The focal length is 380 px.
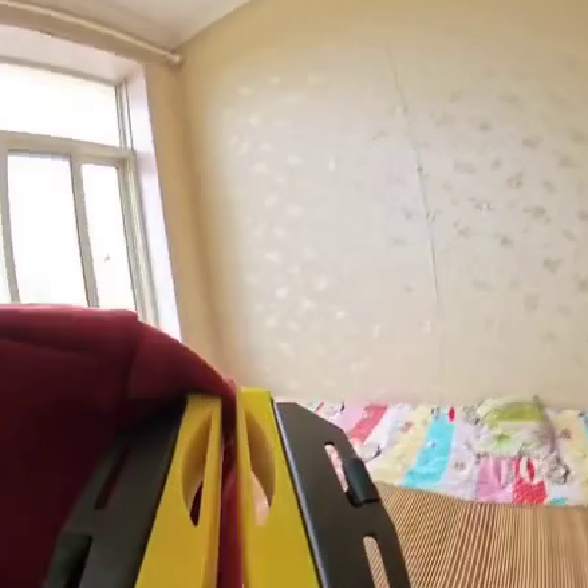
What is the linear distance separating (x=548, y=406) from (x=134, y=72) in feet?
10.834

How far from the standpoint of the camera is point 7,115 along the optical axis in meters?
1.772

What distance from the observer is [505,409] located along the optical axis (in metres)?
1.487

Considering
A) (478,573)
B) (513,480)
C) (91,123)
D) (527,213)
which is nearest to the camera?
(478,573)

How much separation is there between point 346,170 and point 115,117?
5.613 ft

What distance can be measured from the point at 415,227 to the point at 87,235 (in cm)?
186.3

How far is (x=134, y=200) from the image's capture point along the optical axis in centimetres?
245.8

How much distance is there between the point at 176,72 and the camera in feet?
8.719

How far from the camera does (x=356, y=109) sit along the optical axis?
206.4cm

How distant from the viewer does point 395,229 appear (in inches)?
78.10

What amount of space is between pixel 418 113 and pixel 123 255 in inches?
76.62

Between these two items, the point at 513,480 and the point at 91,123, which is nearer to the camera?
the point at 513,480

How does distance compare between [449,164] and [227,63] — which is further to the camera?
[227,63]

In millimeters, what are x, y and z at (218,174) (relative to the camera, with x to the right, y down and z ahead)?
(-478, -826, 2539)

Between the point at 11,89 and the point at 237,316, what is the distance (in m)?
2.117

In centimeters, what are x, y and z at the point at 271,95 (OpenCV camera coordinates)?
(-9.7, -127.1, 231.8)

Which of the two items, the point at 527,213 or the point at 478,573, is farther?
the point at 527,213

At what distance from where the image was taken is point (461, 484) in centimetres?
107.3

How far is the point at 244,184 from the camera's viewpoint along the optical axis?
2.440 meters

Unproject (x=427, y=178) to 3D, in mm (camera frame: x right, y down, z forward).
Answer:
(683, -602, 1898)

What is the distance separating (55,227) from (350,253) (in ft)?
5.521

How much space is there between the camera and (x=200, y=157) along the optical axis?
261.2cm

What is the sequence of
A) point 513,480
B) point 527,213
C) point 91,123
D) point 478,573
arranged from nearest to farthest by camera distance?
point 478,573 < point 513,480 < point 527,213 < point 91,123
